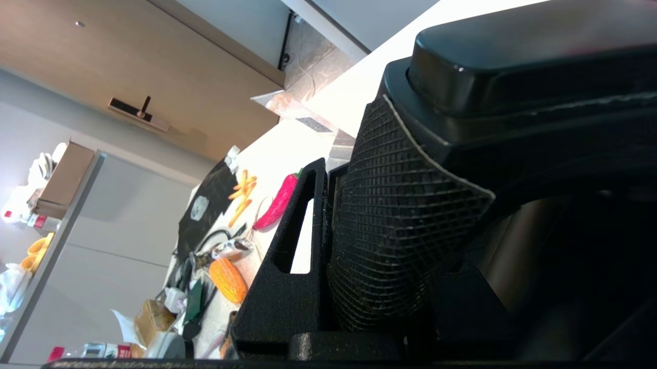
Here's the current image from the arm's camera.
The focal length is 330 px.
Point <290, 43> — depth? Approx. 338 cm.
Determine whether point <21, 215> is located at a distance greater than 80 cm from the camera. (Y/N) Y.
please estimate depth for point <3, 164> Approx. 170 cm.
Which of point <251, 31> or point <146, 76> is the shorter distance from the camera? Point <146, 76>.
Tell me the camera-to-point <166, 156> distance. Approx. 226 cm.
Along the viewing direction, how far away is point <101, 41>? Approx. 208 cm.
